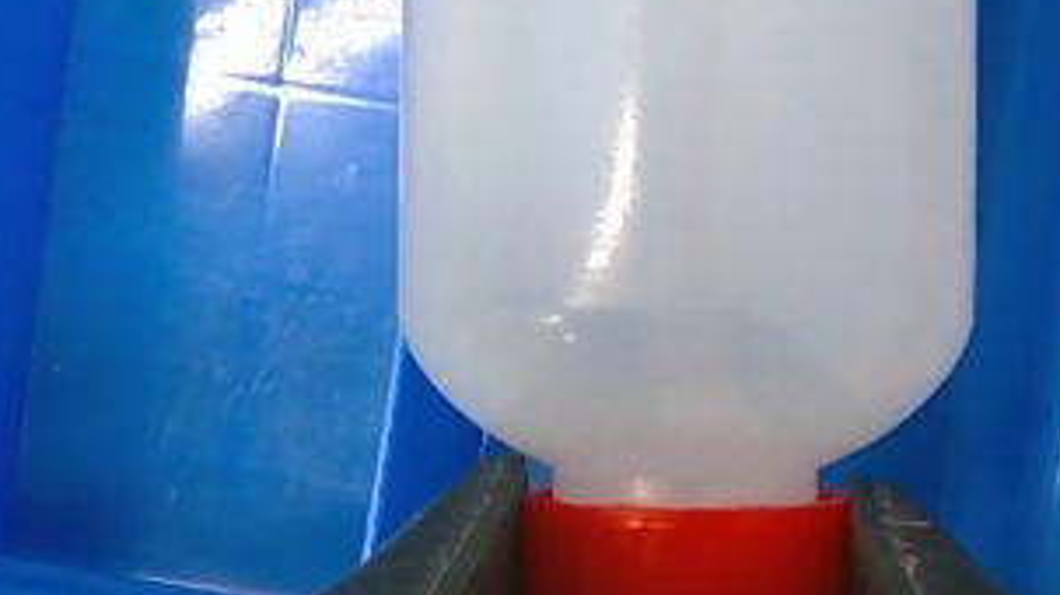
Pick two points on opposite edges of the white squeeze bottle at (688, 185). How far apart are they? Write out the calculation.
Real size ≈ 5.6 cm
Opposite edges: (404, 185), (974, 185)
Size in the image = 974 - 404 = 570 px
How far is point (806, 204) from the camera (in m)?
0.12
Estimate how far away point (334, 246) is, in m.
0.24
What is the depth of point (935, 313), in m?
0.13
